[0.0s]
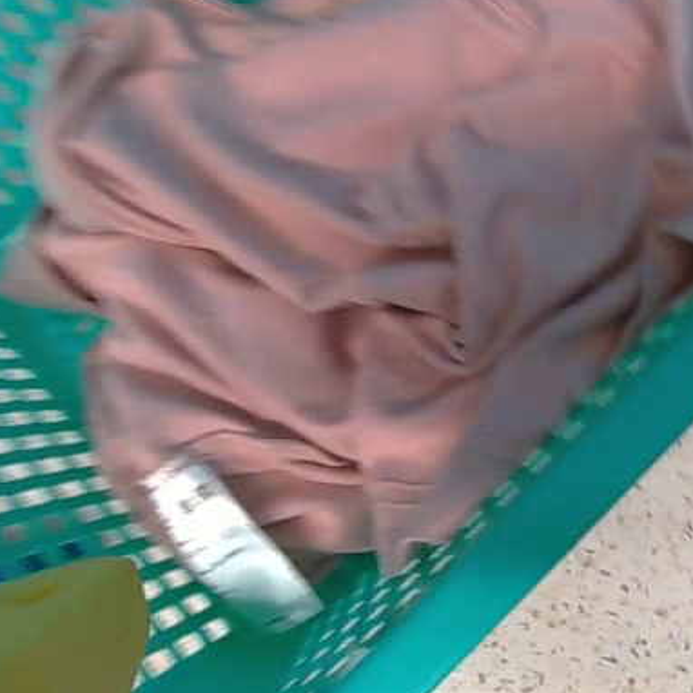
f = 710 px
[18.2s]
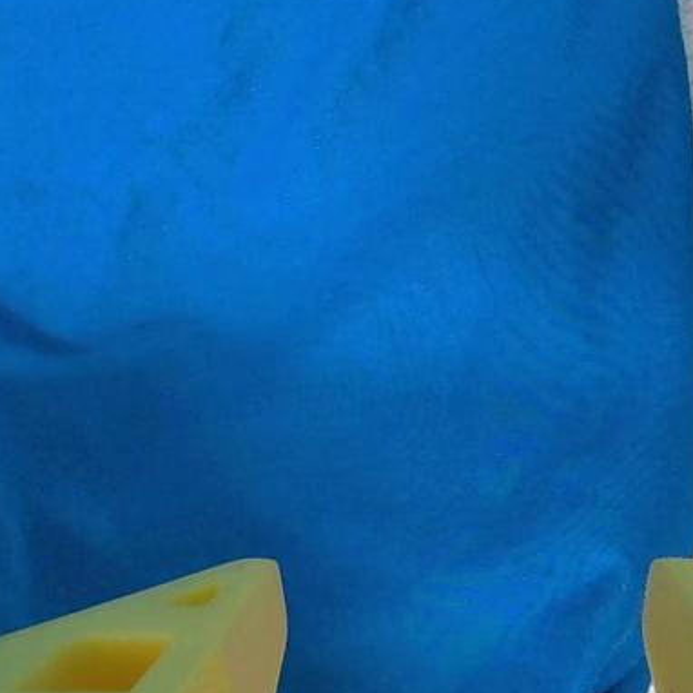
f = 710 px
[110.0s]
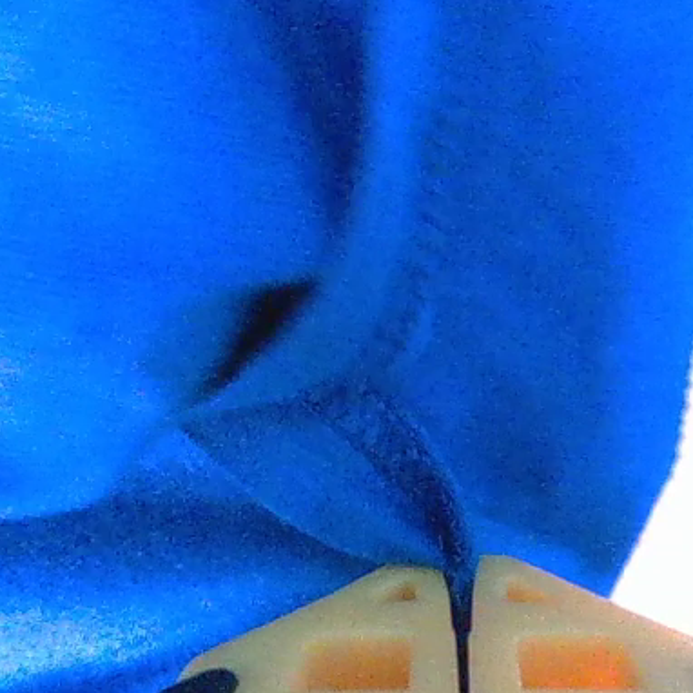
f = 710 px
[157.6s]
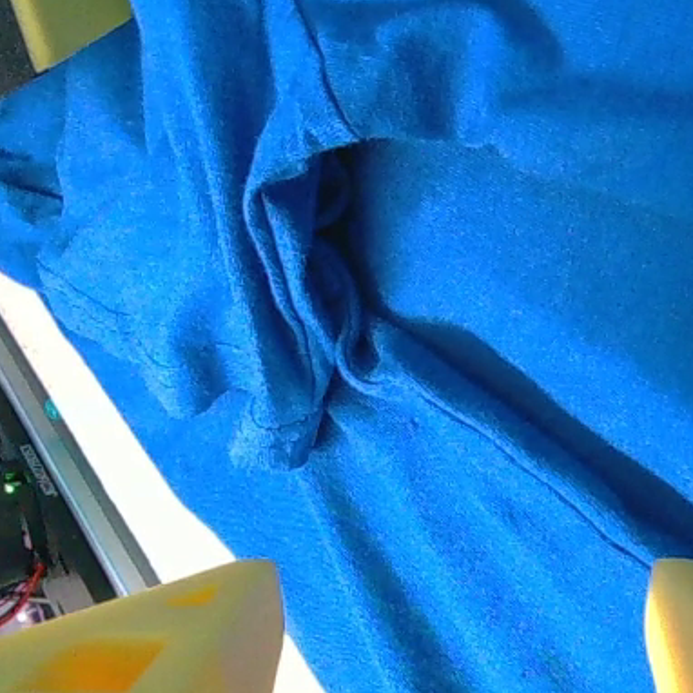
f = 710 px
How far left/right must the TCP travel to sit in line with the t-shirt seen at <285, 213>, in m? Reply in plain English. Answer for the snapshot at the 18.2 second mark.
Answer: Measured sideways from the fingers, the position of the t-shirt seen at <285, 213> is 0.06 meters to the left.
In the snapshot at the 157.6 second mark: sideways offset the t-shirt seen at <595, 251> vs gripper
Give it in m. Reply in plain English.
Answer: To line the gripper up with the t-shirt seen at <595, 251>, it needs to move 0.02 meters to the right.
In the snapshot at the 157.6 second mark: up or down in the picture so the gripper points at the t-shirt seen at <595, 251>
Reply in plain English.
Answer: In my own camera frame, to point at the t-shirt seen at <595, 251> I have to go up.
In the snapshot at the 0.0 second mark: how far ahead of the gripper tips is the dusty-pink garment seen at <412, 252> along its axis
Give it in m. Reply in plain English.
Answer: The gripper's remaining advance to be level with the dusty-pink garment seen at <412, 252> is 0.13 meters.
